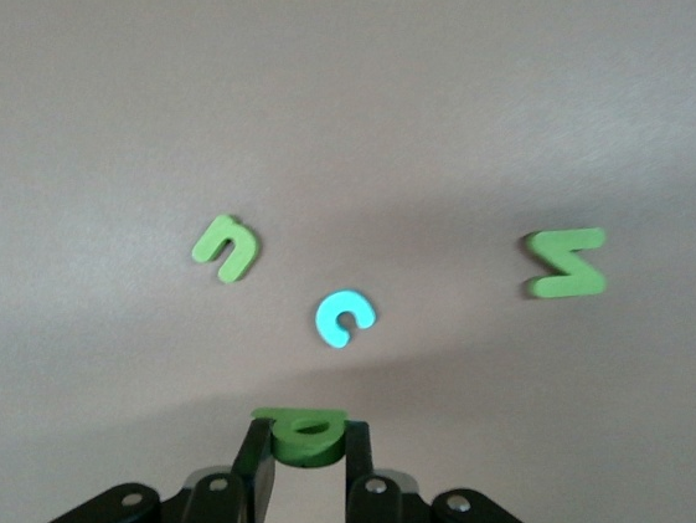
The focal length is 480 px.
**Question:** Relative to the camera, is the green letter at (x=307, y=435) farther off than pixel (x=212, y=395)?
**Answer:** No

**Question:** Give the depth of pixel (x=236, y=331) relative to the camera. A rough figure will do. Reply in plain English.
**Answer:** Looking through the camera, pixel (x=236, y=331) is about 217 mm away.

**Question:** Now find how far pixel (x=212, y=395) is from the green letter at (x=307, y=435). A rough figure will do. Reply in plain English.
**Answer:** The 3D distance between the green letter at (x=307, y=435) and pixel (x=212, y=395) comes to 83 mm.

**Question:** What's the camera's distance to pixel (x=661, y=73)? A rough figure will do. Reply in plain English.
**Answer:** The camera sees pixel (x=661, y=73) at a depth of 218 mm.

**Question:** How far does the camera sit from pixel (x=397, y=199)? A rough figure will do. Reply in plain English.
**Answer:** In this image, the depth of pixel (x=397, y=199) is roughly 216 mm.

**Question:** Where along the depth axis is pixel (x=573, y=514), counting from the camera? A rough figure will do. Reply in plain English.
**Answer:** As far as I can tell, pixel (x=573, y=514) is 227 mm from the camera.

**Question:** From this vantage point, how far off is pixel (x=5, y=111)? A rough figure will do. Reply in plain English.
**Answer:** Looking through the camera, pixel (x=5, y=111) is about 209 mm away.

